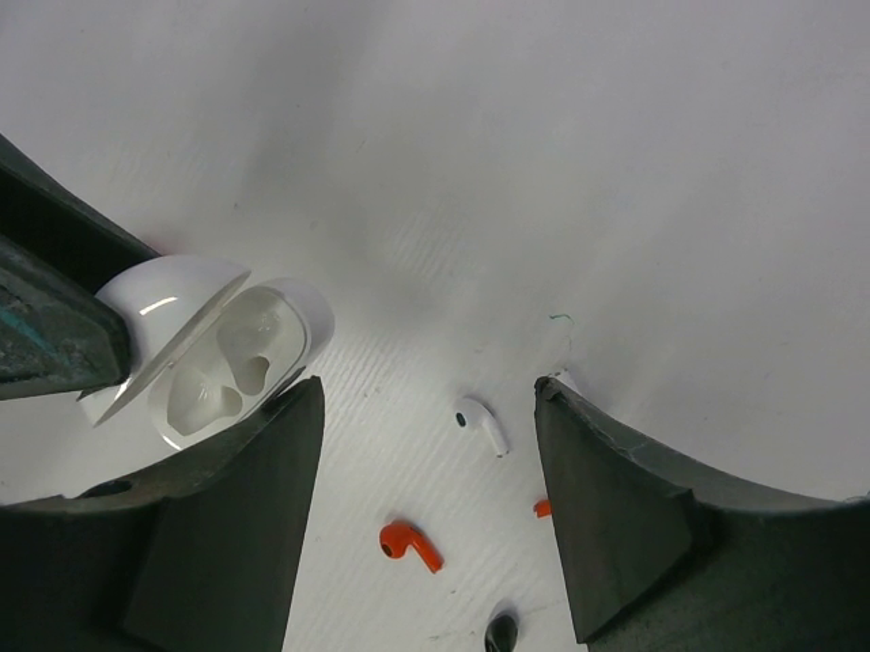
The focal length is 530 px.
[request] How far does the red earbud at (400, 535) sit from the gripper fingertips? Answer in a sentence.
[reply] The red earbud at (400, 535) lies roughly 123 mm from the fingertips.
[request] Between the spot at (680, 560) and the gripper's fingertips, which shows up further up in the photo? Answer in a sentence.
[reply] The gripper's fingertips are further up in the photo.
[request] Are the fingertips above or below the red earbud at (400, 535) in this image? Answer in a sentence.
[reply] In the image, the fingertips are above the red earbud at (400, 535).
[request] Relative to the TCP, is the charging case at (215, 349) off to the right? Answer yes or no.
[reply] no
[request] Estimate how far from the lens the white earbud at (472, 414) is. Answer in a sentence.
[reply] The depth of the white earbud at (472, 414) is 236 mm.
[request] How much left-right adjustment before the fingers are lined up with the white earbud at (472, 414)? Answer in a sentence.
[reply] The lateral move that lines the hand up with the white earbud at (472, 414) is 19 mm to the right.
